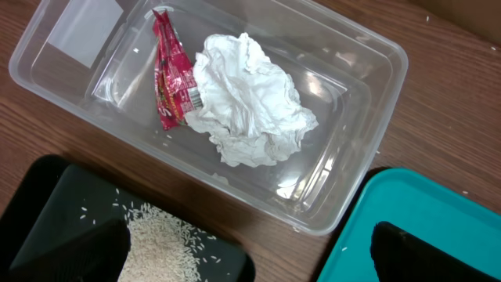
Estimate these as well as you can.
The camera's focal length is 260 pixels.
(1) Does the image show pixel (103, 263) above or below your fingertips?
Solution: below
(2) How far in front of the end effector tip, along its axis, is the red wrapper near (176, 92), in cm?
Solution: 22.4 cm
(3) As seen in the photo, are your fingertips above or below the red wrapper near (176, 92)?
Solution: below
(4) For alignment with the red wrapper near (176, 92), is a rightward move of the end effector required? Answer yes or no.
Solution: no
